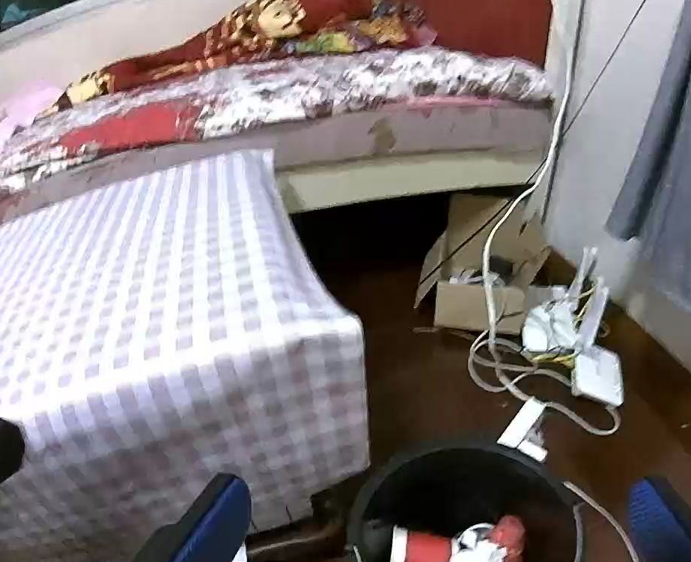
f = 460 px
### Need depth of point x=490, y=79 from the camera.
roughly 91.2 cm

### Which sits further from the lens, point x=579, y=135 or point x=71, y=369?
point x=579, y=135

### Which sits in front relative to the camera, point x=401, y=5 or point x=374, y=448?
point x=374, y=448

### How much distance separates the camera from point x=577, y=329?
roughly 93.0 cm

